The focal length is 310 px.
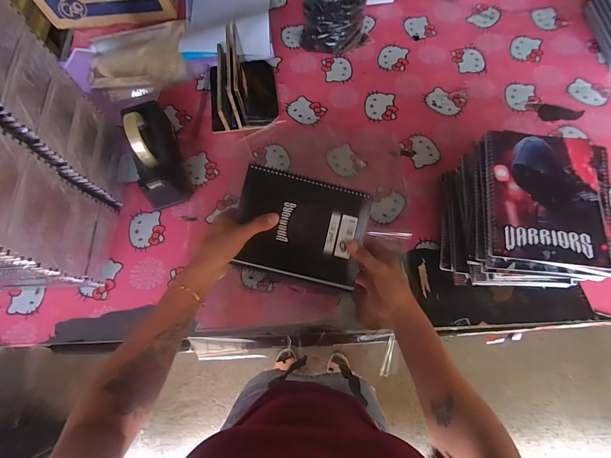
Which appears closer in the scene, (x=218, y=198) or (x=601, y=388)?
(x=218, y=198)

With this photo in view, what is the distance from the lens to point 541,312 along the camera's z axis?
0.565 metres

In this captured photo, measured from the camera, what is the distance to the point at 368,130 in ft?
2.287

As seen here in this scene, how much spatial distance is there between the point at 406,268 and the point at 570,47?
72.8 centimetres

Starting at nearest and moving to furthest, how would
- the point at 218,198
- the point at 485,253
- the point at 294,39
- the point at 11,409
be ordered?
the point at 485,253
the point at 218,198
the point at 294,39
the point at 11,409

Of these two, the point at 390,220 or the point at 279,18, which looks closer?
the point at 390,220

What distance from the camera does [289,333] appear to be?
54.9 centimetres

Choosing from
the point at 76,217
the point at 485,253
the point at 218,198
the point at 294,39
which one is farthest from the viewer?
the point at 294,39

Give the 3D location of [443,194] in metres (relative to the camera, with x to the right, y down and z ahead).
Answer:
(0.270, -0.068, 0.603)

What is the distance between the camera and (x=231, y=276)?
582 mm

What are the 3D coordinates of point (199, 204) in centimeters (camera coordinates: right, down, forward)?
(-22.6, -5.3, 64.4)

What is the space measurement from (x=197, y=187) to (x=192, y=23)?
1.711 feet

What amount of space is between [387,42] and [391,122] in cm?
25.7

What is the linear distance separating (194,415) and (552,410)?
1532 millimetres

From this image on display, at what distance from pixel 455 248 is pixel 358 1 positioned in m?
0.556

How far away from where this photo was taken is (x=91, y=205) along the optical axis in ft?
1.872

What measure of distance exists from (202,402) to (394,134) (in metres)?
1.291

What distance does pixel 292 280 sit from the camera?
58.0cm

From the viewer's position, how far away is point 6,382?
1358mm

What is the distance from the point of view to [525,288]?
56.7cm

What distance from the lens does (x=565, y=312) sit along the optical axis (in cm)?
56.5

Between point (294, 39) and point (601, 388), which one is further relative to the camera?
point (601, 388)

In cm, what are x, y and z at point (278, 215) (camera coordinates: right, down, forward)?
(-4.2, -2.1, 46.4)
